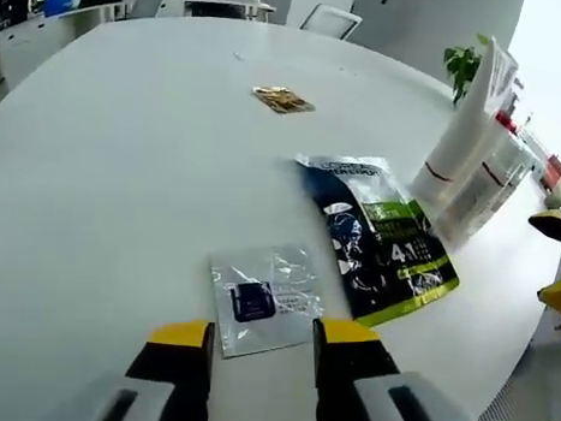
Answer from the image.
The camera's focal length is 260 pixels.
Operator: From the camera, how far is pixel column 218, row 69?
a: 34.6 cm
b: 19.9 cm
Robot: a
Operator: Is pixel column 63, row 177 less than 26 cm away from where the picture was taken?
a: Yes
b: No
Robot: a
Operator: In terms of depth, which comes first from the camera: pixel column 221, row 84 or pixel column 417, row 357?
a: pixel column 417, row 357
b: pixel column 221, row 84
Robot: a
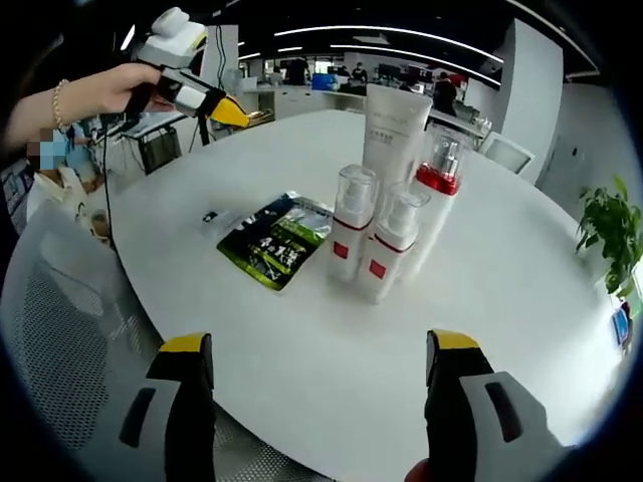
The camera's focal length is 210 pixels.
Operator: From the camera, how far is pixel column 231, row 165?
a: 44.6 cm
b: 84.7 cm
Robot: a
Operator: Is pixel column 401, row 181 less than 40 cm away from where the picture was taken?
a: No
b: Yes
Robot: b
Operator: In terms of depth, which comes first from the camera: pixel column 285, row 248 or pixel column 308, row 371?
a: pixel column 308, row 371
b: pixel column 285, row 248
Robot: a
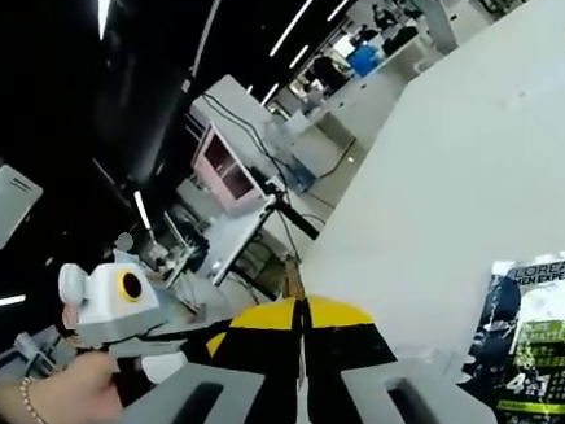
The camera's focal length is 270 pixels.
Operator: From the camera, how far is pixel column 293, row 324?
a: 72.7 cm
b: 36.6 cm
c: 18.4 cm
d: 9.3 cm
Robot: d
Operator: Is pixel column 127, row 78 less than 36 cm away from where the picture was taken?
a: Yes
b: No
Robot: b
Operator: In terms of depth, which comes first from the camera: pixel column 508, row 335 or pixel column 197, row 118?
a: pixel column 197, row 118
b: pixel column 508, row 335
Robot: b
